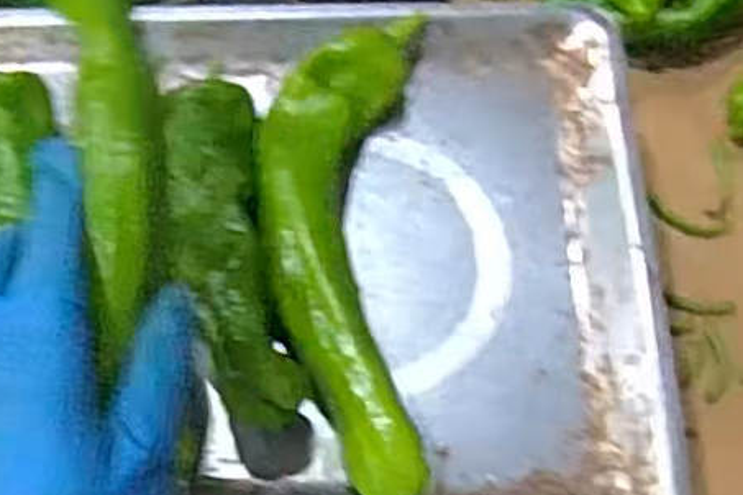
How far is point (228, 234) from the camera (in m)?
0.369
